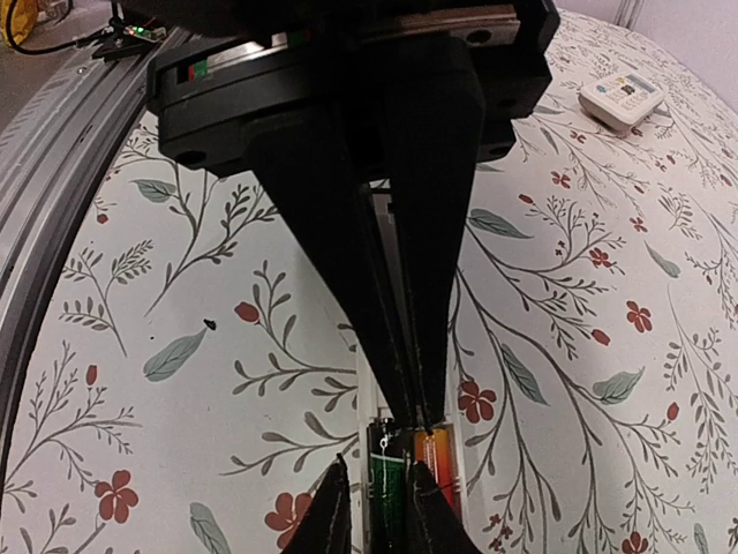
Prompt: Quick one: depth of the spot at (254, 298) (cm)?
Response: about 15 cm

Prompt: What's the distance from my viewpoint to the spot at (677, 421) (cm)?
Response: about 13 cm

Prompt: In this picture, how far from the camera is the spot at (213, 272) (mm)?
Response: about 156 mm

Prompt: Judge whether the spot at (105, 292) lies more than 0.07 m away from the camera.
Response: yes

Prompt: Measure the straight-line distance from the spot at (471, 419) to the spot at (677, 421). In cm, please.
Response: about 10 cm

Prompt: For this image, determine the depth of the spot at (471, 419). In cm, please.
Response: about 13 cm

